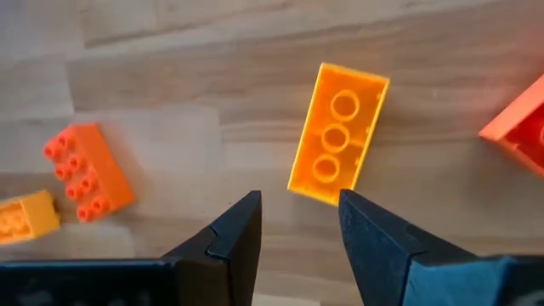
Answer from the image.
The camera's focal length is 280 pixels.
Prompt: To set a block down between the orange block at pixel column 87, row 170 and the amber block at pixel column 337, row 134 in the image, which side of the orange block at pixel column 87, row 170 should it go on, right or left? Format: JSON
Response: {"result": "right"}

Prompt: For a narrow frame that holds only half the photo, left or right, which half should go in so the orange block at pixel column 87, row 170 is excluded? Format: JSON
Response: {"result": "right"}

